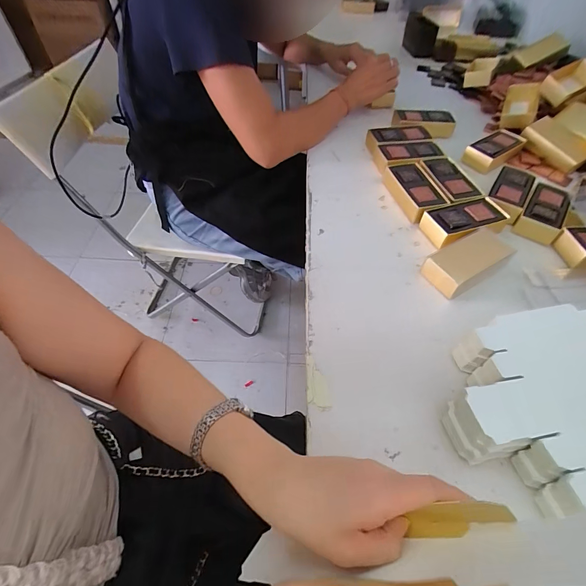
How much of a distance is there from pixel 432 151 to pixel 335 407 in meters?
0.480

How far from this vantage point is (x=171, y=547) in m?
0.380

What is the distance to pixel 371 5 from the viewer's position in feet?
3.551

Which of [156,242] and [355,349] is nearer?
[355,349]

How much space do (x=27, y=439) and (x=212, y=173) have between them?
702 mm

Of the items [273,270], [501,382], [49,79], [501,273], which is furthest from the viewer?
[273,270]

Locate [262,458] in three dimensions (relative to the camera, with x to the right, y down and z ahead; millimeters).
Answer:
(-23, 121, 243)

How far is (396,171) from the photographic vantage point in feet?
1.837

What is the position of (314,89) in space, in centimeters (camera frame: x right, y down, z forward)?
(5.7, -53.7, 87.6)

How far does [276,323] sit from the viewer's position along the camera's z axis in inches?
48.25

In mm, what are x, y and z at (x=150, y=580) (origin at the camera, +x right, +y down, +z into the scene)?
(-152, 308, 355)

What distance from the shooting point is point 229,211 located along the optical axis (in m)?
0.789

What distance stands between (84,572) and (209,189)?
0.684 meters

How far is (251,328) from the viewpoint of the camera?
1233 mm

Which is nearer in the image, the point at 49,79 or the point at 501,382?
the point at 501,382

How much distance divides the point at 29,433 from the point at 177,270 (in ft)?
4.140

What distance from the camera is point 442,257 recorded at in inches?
17.28

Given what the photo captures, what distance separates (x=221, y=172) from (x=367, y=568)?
769mm

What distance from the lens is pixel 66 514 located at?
0.699ft

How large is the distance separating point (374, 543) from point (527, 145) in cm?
72.3

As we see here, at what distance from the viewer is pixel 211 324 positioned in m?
1.228

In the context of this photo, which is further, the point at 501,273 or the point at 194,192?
the point at 194,192

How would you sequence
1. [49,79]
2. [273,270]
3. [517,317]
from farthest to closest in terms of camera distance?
[273,270], [49,79], [517,317]
